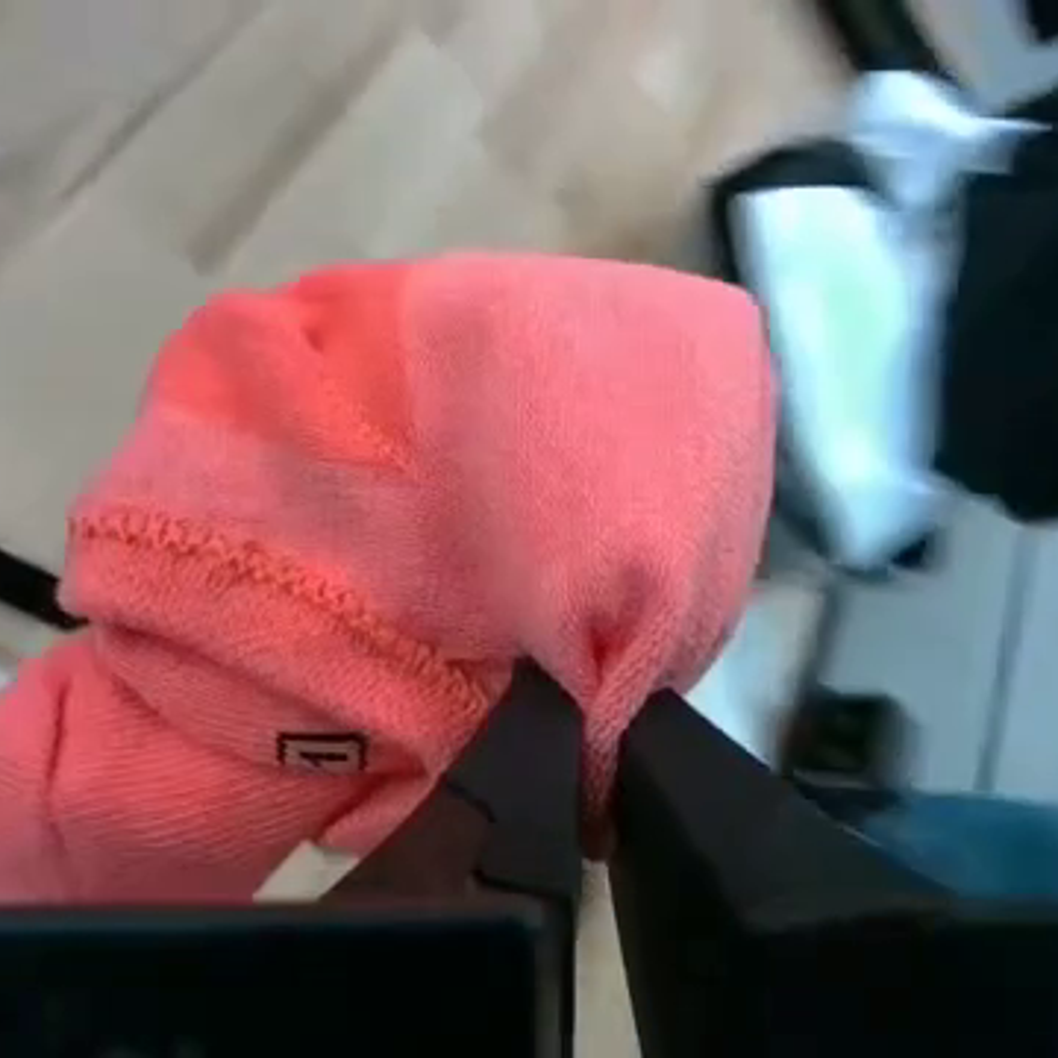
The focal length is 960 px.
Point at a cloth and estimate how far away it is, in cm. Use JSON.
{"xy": [433, 486], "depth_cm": 10.6}
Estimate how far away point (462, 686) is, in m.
0.108
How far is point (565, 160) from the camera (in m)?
0.411
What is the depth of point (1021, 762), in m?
2.271
